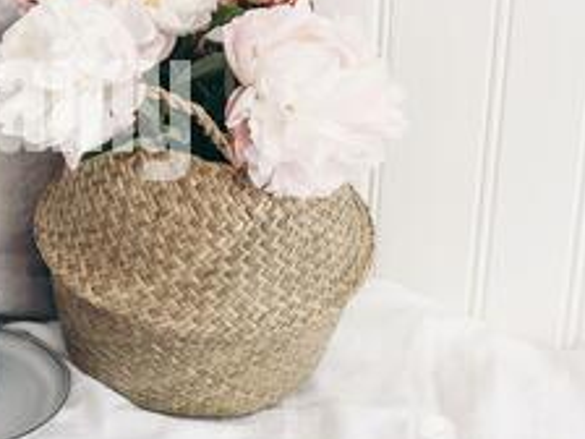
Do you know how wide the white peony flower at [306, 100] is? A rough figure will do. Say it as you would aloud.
Thirteen centimetres

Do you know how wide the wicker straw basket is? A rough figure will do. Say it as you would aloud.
Twenty-two centimetres

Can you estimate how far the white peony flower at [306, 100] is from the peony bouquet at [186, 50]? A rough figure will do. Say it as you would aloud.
Fourteen centimetres

